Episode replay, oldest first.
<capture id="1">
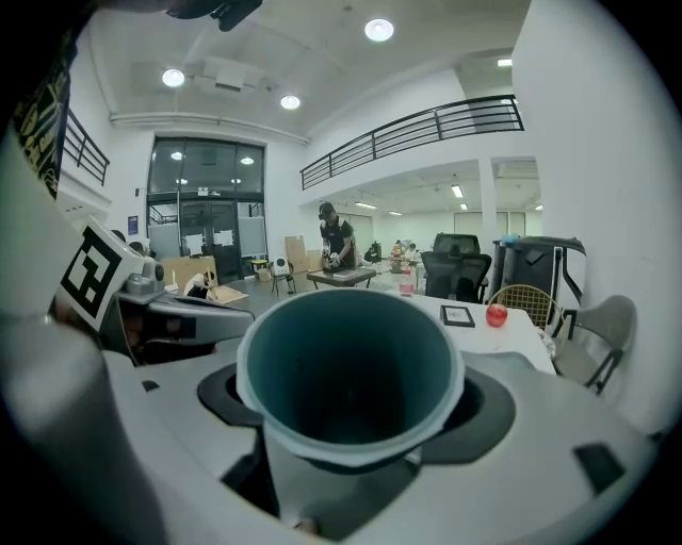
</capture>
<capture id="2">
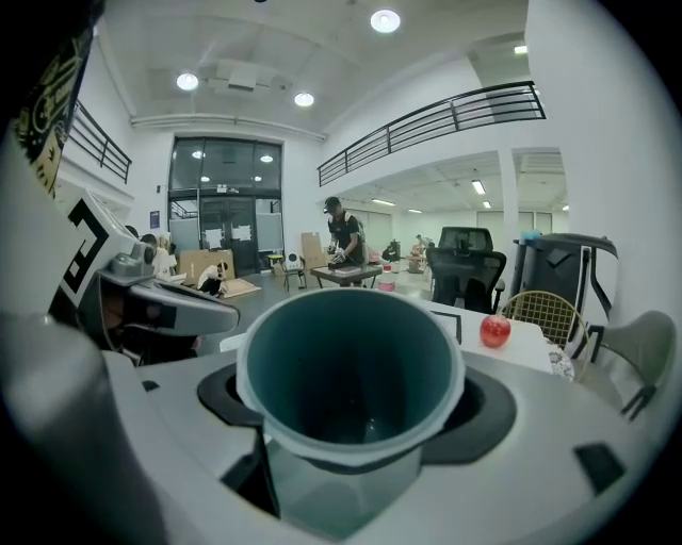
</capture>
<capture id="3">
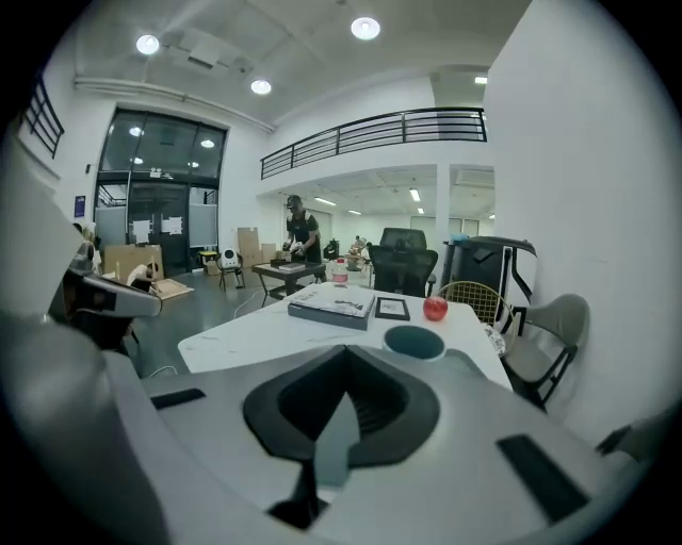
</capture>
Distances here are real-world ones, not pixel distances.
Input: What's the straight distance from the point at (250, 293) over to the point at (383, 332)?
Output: About 282 centimeters
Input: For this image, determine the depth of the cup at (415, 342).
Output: About 21 centimeters
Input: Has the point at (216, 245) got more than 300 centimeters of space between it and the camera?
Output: Yes
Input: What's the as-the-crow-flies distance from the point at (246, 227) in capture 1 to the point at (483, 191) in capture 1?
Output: About 593 centimeters
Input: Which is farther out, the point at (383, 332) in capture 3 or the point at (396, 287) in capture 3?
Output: The point at (396, 287) in capture 3
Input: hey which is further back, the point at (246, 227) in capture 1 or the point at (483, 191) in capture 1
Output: The point at (246, 227) in capture 1
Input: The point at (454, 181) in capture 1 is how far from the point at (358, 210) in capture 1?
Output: About 392 centimeters
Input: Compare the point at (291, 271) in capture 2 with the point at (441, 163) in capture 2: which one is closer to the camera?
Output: The point at (441, 163) in capture 2
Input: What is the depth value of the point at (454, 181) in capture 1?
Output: About 319 centimeters
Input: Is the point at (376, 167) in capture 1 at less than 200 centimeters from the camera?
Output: No
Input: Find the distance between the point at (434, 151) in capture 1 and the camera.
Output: About 229 centimeters
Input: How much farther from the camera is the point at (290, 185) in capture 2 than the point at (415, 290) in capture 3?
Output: 360 centimeters
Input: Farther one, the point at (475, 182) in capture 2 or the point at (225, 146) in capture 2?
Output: The point at (225, 146) in capture 2
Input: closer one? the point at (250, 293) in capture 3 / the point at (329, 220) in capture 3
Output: The point at (250, 293) in capture 3
